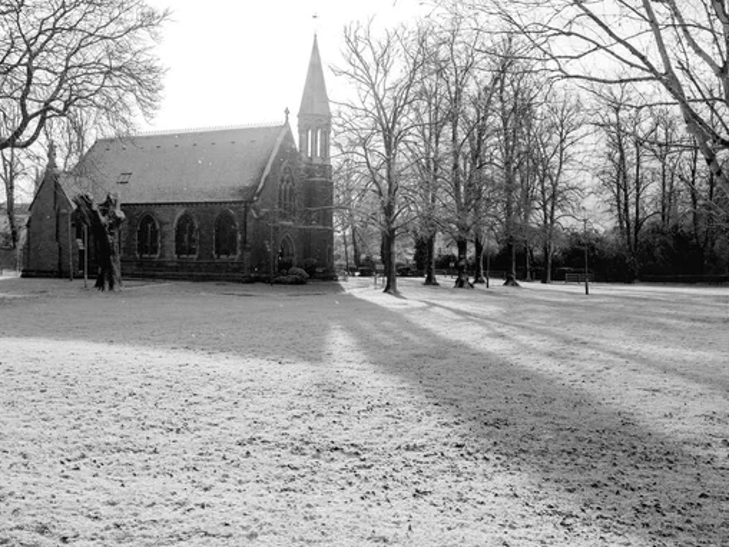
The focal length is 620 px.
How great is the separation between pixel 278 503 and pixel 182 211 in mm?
38046

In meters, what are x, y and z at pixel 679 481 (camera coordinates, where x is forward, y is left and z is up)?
(5.23, -2.60, -1.72)

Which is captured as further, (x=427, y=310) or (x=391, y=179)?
(x=391, y=179)

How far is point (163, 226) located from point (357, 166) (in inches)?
632

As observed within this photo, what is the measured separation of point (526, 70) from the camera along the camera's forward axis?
23.5ft

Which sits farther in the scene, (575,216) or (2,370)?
(575,216)

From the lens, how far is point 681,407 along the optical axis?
770 cm

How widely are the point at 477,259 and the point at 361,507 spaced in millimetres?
44351

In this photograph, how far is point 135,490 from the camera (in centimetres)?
450

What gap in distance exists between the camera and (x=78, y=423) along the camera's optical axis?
19.9ft

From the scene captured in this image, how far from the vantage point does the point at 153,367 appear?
9.04 meters

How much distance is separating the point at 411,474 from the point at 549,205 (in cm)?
4685

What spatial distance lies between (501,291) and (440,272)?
1295 inches

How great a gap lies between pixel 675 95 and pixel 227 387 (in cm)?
610

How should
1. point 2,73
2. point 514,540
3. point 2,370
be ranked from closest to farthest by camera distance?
1. point 514,540
2. point 2,370
3. point 2,73

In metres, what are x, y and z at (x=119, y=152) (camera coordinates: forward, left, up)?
(44.56, 17.91, 8.85)

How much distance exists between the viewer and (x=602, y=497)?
4.79 meters

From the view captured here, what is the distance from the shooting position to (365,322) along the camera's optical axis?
54.9 ft

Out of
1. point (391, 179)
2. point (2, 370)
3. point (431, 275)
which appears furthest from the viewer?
point (431, 275)

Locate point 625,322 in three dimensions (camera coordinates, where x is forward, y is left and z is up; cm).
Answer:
(1788, -738, -140)

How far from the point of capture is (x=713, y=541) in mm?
4150

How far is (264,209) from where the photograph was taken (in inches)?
1532

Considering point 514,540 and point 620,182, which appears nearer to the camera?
point 514,540
